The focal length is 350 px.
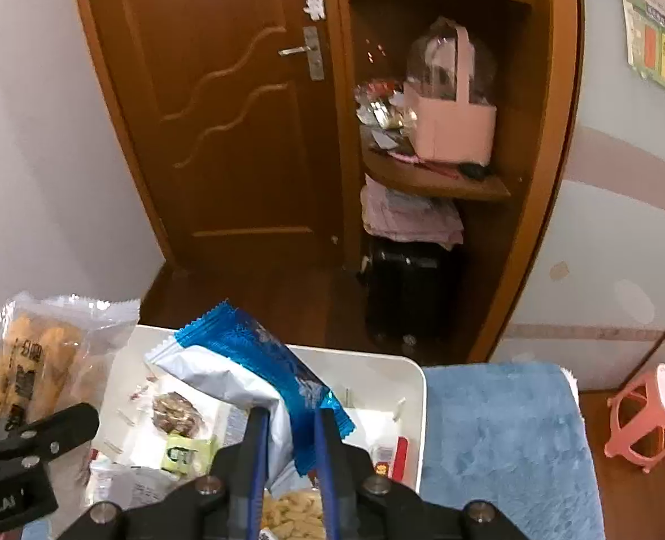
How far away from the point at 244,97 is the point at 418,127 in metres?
0.684

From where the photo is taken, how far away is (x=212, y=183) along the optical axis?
1.313 meters

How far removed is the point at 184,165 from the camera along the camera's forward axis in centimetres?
125.5

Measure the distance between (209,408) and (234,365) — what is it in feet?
0.892

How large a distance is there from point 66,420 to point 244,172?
1280 millimetres

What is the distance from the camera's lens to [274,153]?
1.229 metres

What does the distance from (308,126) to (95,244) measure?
872mm

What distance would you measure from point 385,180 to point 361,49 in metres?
0.586

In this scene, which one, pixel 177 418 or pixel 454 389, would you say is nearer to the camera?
pixel 177 418

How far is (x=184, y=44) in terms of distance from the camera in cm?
93.3

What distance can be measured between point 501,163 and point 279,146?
80.6 centimetres

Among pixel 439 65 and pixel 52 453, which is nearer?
pixel 52 453

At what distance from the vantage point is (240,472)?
76mm

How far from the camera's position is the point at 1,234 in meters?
0.608

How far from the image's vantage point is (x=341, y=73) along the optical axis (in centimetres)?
100.3

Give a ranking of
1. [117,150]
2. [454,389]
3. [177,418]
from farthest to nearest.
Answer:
[117,150]
[454,389]
[177,418]

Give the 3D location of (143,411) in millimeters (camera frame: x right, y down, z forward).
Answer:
(-219, 160, 333)

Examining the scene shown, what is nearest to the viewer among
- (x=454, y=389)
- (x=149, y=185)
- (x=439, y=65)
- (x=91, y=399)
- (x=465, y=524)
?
(x=465, y=524)

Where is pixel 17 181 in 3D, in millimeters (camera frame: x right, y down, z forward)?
(-869, -309, 656)

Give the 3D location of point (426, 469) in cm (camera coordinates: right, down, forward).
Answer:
(9.7, 18.7, 28.5)

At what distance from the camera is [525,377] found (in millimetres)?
356

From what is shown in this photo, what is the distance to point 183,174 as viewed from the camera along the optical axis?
1.283 meters

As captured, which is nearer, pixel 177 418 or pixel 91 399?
pixel 91 399
